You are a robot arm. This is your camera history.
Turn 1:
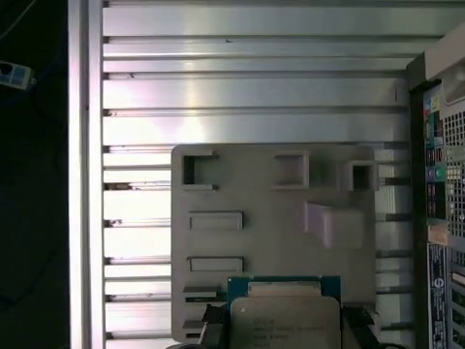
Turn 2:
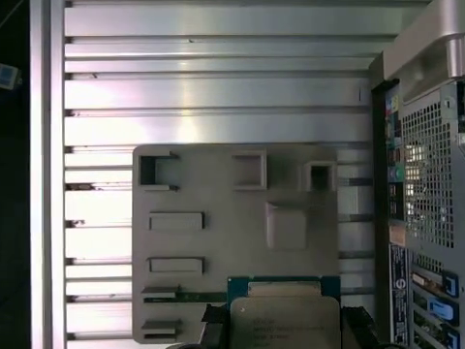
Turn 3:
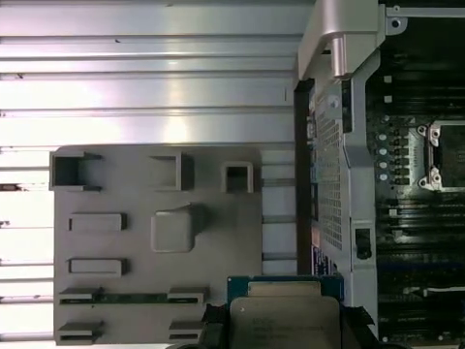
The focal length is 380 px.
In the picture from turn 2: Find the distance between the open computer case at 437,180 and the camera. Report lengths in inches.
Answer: I'd estimate 11.3 inches.
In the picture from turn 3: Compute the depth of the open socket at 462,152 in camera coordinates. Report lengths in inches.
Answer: The depth is 15.1 inches.
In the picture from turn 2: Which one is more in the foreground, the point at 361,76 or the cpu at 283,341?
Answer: The cpu at 283,341, I think.
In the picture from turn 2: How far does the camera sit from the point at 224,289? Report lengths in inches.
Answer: That's 16.0 inches.
